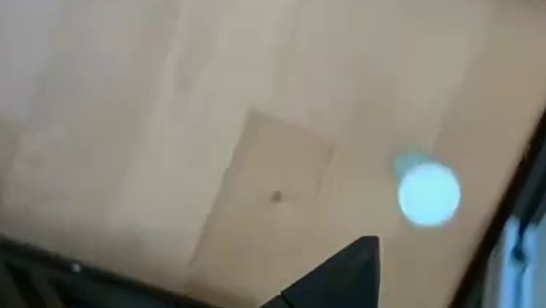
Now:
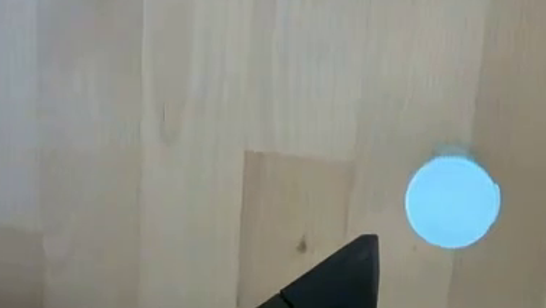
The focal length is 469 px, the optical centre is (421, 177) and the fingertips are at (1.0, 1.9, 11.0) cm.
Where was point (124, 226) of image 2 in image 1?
[116, 142]
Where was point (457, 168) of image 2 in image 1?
[418, 166]
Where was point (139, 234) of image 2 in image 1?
[128, 153]
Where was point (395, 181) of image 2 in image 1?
[365, 164]
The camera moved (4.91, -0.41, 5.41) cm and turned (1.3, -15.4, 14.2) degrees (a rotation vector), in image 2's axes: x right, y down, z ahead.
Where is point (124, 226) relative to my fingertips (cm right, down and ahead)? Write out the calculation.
Same point in image 1: (116, 142)
Lens distortion: small
With the camera's turn undone = (116, 142) rotated by (-1.3, 15.4, -14.2) degrees = (273, 209)
Disparity in x = 273 - 124 = 149 px
Pixels from centre = 273 - 421 = -148 px
Depth = (focal length * move right - pixels from centre * move ahead) / disparity = (469 * 4.91 - (-148) * 5.41) / 149 = (2302.79 - (-800.68)) / 149 = 3103.47 / 149 = 20.8 cm
Right of the camera = (x - centre x) * depth / focal length = (124 - 421) * 20.8 / 469 = -13.2 cm
Down from the camera = (y - centre y) * depth / focal length = (226 - 177) * 20.8 / 469 = 2.2 cm
Offset = (right, down, depth) - fingertips = (-13.2, 2.2, 20.8) - (1.0, 1.9, 11.0) = (-14.2, 0.3, 9.8) cm
Between the fingers? no
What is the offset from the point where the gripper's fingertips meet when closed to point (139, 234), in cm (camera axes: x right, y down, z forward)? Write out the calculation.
Same point in image 1: (128, 153)
Lens distortion: small
With the camera's turn undone = (128, 153) rotated by (-1.3, 15.4, -14.2) degrees = (284, 216)
Disparity in x = 284 - 139 = 145 px
Pixels from centre = 284 - 421 = -137 px
Depth = (focal length * move right - pixels from centre * move ahead) / disparity = (469 * 4.91 - (-137) * 5.41) / 145 = (2302.79 - (-741.17)) / 145 = 3043.96 / 145 = 21.0 cm
Right of the camera ~ -12.8 cm
Down from the camera ~ 2.6 cm
Offset = (right, down, depth) - fingertips = (-12.8, 2.6, 21.0) - (1.0, 1.9, 11.0) = (-13.8, 0.7, 10.0) cm
Between the fingers? no
